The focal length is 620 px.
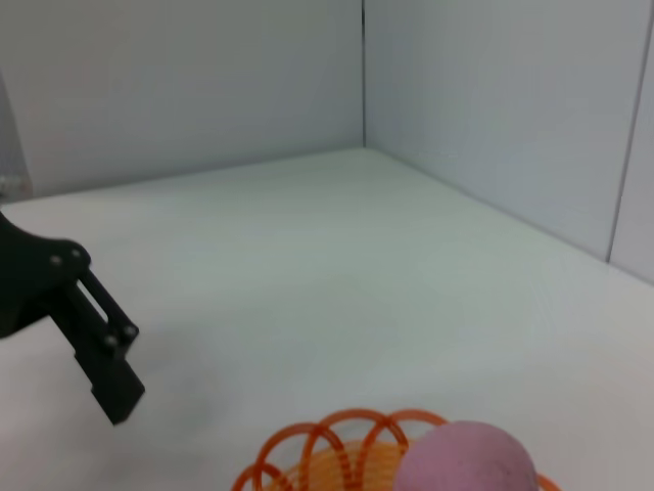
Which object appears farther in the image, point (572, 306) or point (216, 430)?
point (572, 306)

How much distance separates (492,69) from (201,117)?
0.330 meters

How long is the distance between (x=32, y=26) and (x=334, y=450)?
1.791 ft

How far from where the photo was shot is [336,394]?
13.92 inches

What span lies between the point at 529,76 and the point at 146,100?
402mm

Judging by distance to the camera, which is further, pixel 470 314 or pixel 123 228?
pixel 123 228

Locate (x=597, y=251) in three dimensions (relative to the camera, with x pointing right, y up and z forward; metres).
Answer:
(0.209, -0.003, 0.495)

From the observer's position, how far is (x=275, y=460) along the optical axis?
0.307 metres

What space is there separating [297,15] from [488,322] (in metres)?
0.458

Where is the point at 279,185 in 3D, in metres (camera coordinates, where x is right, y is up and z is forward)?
(-0.059, 0.068, 0.682)

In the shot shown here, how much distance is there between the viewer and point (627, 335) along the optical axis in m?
0.398

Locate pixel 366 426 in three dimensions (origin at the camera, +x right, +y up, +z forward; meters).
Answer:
(0.017, -0.095, 0.329)

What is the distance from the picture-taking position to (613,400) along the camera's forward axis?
0.342 meters

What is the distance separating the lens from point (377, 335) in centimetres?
40.7

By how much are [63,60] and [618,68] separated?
1.695ft

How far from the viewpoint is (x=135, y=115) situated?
26.90 inches

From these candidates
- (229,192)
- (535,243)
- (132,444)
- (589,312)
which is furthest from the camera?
(229,192)

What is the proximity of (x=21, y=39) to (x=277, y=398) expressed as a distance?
476mm

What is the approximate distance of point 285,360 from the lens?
1.261 feet

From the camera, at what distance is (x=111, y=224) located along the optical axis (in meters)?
0.596

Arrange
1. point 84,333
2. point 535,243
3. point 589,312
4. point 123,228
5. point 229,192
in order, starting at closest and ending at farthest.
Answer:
point 84,333 → point 589,312 → point 535,243 → point 123,228 → point 229,192

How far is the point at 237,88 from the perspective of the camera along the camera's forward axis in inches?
28.22

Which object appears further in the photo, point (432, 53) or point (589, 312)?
point (432, 53)
